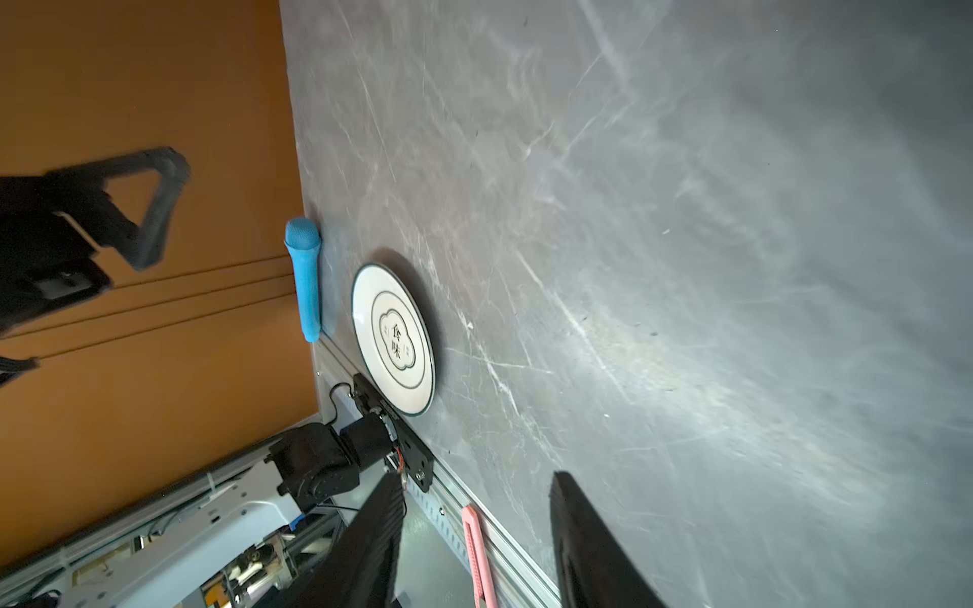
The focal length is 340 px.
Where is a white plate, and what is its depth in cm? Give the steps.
Pixel: (390, 328)
Opposite edges: (367, 264), (417, 414)
Apparent size = √((417 − 367)² + (414 − 264)²) = 158 px
Actual size ≈ 17.9 cm
Depth = focal length × actual size ÷ apparent size = 340 × 17.9 ÷ 158 = 38.5 cm
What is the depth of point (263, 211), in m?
0.549
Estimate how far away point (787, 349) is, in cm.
15.7
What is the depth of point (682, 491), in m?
0.209
